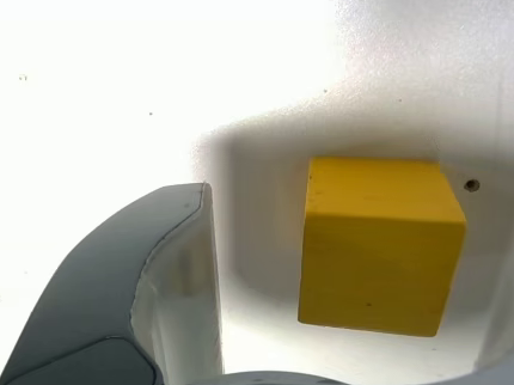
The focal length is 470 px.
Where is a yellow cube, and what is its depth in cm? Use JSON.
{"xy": [380, 246], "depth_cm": 11.7}
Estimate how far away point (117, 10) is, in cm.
14.6
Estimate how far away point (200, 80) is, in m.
0.15
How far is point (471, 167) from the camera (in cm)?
14.7
